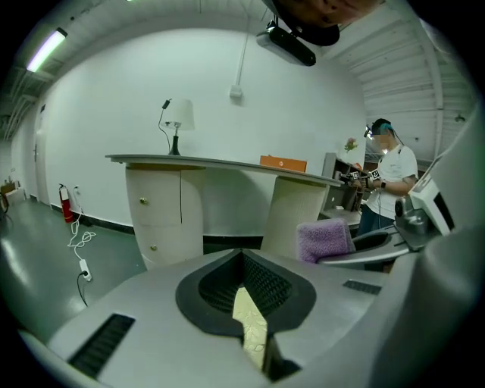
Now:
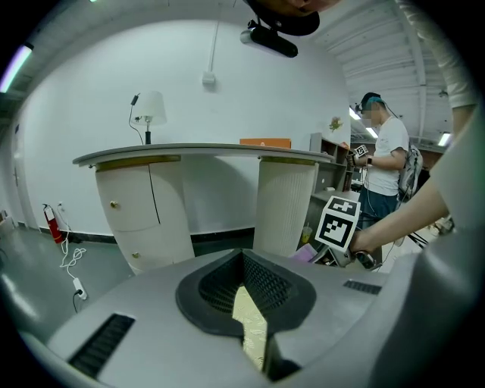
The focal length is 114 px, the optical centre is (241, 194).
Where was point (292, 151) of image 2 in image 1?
[307, 174]
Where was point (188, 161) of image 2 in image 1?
[208, 168]
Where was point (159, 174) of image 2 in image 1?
[186, 180]
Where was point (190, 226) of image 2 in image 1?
[204, 227]
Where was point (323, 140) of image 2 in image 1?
[337, 160]
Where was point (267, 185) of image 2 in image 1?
[281, 200]
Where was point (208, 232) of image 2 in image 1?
[218, 235]
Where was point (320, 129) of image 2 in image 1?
[335, 149]
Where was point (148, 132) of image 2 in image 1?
[176, 136]
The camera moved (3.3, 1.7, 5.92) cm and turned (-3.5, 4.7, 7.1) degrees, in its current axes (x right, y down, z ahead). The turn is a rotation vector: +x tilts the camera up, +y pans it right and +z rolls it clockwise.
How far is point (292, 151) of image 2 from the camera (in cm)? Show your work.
Same point in image 1: (307, 174)
Lens distortion: too large to triangulate
Depth by eye ≈ 34.8 cm
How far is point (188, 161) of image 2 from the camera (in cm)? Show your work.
Same point in image 1: (208, 168)
Lens distortion: small
With the camera's turn undone = (208, 168) rotated by (3.5, -4.7, -7.1) degrees = (193, 165)
Disparity in x = 193 − 188 = 5 px, too small to triangulate
Depth by eye ≈ 75.5 cm
